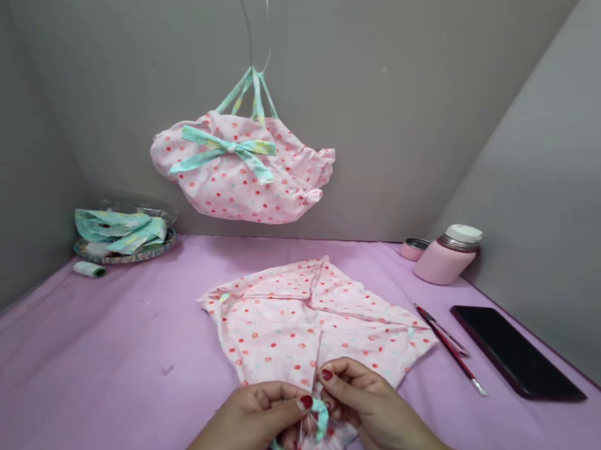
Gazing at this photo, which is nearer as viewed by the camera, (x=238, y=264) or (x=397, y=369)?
(x=397, y=369)

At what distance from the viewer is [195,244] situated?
0.55m

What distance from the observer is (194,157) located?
0.36 m

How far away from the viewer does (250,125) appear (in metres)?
0.36

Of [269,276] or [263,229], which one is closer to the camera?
[269,276]

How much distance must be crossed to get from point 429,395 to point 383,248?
0.42 metres

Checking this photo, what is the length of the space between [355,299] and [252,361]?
0.21 m

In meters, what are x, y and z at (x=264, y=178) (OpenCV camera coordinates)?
(-0.049, -0.080, 0.333)

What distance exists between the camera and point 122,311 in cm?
33.3

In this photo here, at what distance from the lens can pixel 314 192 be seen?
445mm

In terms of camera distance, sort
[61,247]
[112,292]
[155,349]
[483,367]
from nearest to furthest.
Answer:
[155,349]
[483,367]
[112,292]
[61,247]

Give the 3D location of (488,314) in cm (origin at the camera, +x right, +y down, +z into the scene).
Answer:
(31.9, 20.4, 42.8)

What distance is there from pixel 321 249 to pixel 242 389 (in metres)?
0.42

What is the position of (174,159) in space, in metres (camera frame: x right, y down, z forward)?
(-0.197, -0.135, 0.386)

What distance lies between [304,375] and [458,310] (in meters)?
0.32

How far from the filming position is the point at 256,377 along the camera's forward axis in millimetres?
264

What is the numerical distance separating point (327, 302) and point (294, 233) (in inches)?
11.08

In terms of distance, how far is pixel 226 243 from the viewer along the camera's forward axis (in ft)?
1.87

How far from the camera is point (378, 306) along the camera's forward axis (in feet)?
1.30

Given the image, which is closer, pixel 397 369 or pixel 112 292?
pixel 397 369

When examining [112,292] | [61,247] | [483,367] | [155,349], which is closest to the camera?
[155,349]

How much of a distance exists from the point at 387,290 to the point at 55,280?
585 mm

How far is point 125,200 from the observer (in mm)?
514
